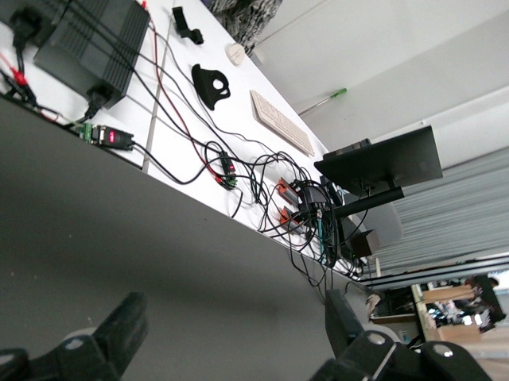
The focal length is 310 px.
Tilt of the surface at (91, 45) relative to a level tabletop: 3°
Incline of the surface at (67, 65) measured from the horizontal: 88°
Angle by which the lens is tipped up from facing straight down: 61°
